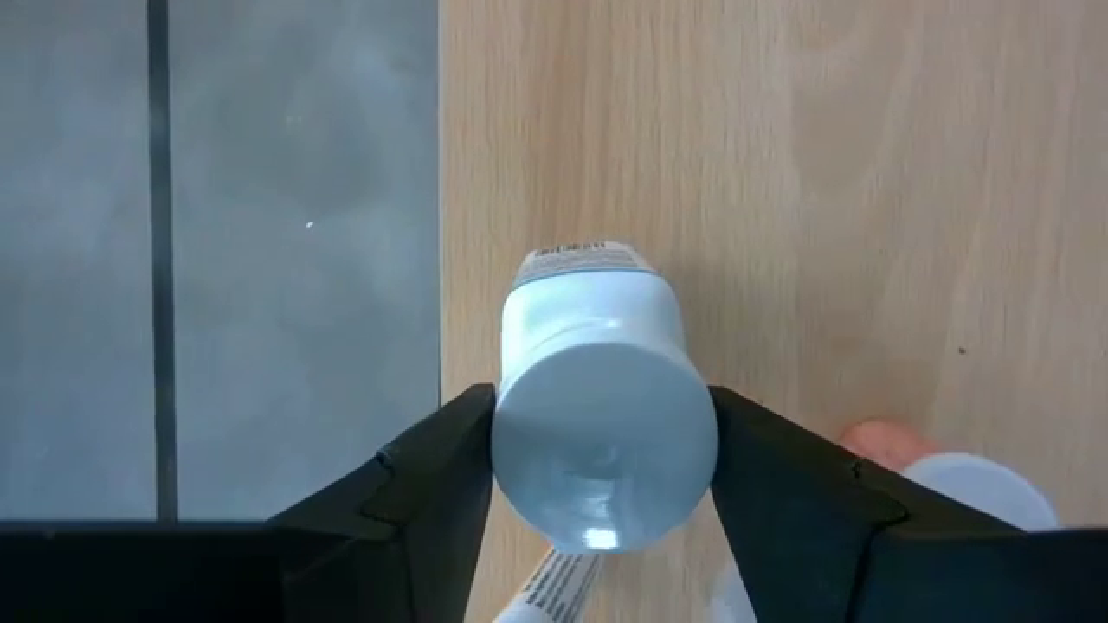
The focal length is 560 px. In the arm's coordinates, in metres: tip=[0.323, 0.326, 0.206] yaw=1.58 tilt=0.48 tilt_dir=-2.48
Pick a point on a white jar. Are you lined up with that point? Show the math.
White jar: pixel (606, 435)
Spot straight below the gripper: (609, 414)
Offset right in the image ≈ 0.004 m
Offset up in the image ≈ 0.000 m
Image right, in the arm's axes = (cos(yaw), sin(yaw)) = (cos(1.58), sin(1.58)) = (-0.009, 1.000)
Image up, in the arm's axes = (-sin(yaw), cos(yaw)) = (-1.000, -0.009)
Move = offset right × image right + offset up × image up = 0.004 × (-0.009, 1.000) + 0.000 × (-1.000, -0.009) = (0.000, 0.004) m
New position = tip + move = (0.323, 0.326) + (0.000, 0.004) = (0.323, 0.330) m
Distance to move = √(0.000² + 0.004²) = 0.004 m
Lined up (within 0.02 m)? 0.004 < 0.02, so yes
